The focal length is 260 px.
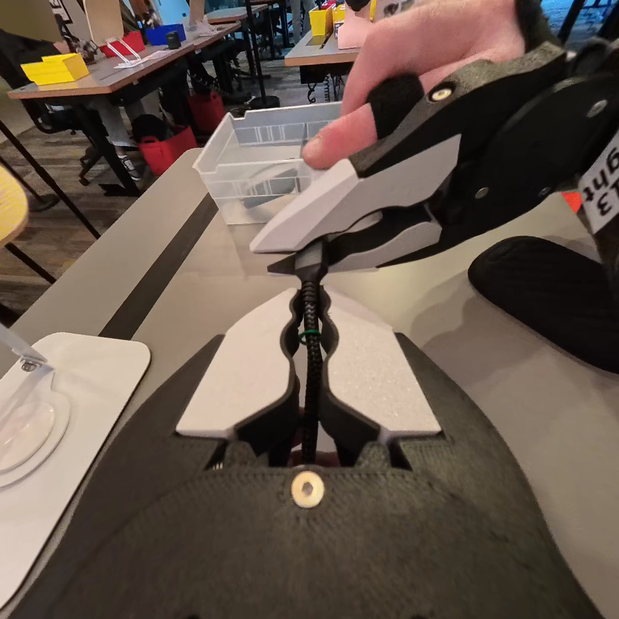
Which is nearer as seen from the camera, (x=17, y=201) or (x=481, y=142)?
(x=481, y=142)

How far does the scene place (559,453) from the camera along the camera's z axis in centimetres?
21.2

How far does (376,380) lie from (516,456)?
0.23m

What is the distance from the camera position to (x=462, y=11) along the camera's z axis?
0.350 feet

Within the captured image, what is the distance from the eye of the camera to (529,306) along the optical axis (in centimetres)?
28.2

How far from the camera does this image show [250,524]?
4.5cm

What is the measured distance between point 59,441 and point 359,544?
0.33m

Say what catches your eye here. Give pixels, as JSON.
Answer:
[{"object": "clear plastic bin", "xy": [221, 164]}, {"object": "black braided USB cable", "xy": [313, 338]}]

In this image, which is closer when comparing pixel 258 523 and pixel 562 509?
pixel 258 523

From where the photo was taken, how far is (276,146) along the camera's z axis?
516 mm

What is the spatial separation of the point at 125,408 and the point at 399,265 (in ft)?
1.19

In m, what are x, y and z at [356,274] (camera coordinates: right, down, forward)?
(0.064, -0.047, 0.352)

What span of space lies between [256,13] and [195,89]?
6.377 ft

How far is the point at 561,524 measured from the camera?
187mm

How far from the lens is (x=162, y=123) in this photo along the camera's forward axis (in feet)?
7.30

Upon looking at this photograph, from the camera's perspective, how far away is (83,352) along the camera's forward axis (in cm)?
30.9

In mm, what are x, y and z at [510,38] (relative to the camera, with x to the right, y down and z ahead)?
(83, -111, 107)

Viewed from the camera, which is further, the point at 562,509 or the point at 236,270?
the point at 236,270
